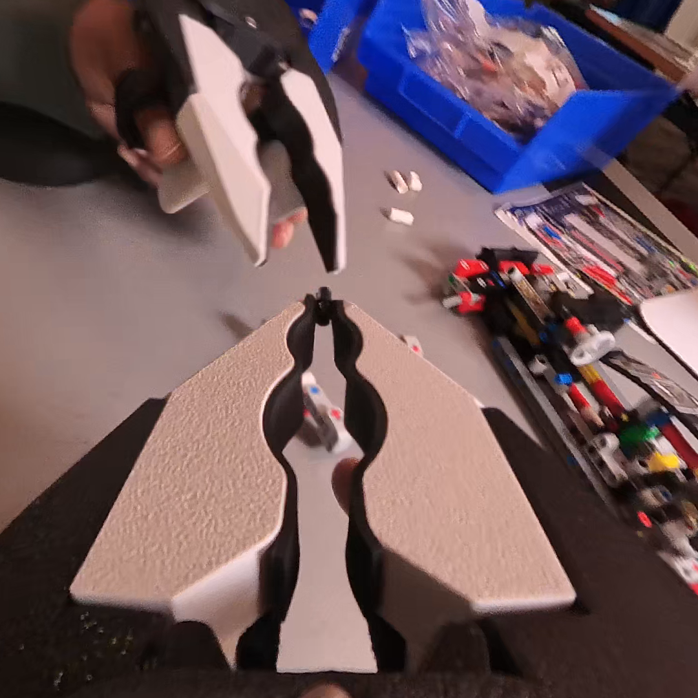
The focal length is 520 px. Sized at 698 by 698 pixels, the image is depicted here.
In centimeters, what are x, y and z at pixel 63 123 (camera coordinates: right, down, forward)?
(-16.1, -12.7, 28.6)

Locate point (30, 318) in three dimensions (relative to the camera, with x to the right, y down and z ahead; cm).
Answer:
(-14.0, -1.4, 22.1)

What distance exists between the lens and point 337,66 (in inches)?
21.94

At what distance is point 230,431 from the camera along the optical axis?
3.46 inches

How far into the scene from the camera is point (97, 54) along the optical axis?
24.5cm

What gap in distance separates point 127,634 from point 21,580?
17 mm

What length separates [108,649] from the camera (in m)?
0.057

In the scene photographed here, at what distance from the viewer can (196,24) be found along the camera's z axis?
8.07 inches

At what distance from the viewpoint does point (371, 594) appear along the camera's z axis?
76 millimetres

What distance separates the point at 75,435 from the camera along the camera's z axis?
0.194 metres

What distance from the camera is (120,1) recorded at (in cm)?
24.3

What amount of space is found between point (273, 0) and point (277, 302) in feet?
0.482

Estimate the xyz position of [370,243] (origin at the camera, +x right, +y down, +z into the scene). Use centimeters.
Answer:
(1.3, -7.2, 35.5)

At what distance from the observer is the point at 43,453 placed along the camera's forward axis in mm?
186
